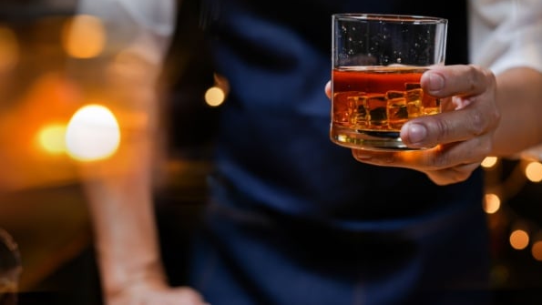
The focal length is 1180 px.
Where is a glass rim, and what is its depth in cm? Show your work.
Pixel: (390, 17)
Endpoints: (332, 15), (446, 20)
Size in the image = sqrt((446 - 332)**2 + (20 - 15)**2) = 114 px
Actual size ~ 8.6 cm
Distance from the camera = focal length * actual size / size in the image = 1180 * 8.6 / 114 = 89.0 cm
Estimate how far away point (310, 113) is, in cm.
110.2
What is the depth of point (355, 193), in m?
1.124
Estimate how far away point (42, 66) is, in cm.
133.9
